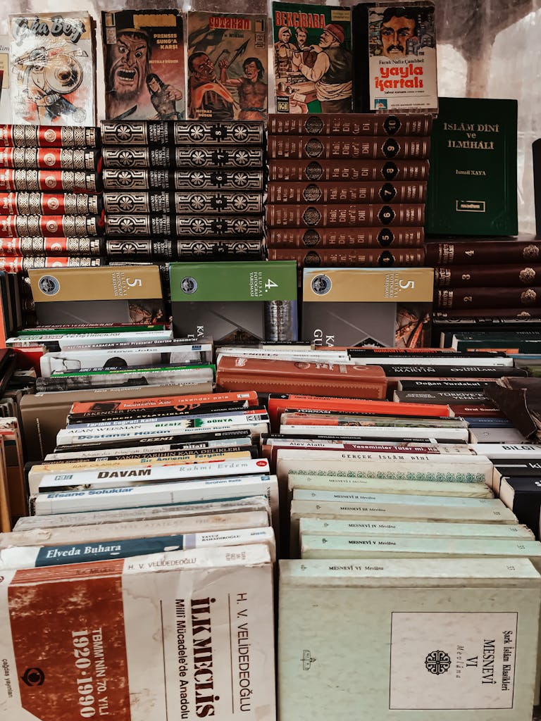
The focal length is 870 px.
| the white label on book cover at pixel <452, 661> breadth | 0.09 metres |
| the comic book cover at pixel <53, 68> breadth | 0.13 metres |
| the stack of books at pixel <347, 189> breadth | 0.24 metres |
| the green hardcover book at pixel <474, 168> breadth | 0.14 metres |
| the red leather-bound volume at pixel <300, 377> overall length | 0.20 metres |
